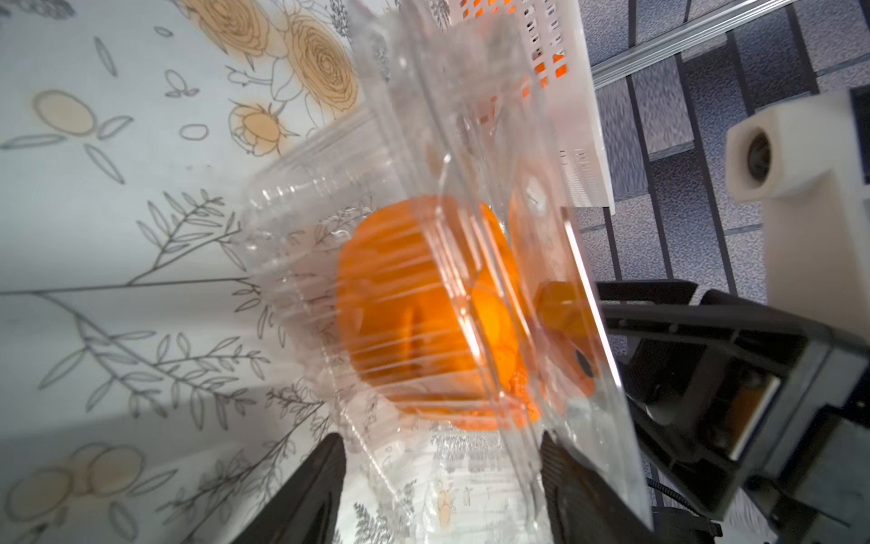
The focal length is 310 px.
the white basket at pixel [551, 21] L/R of the fingertips - Right.
remaining stroke from the jaw tips to the white basket - 18 cm.
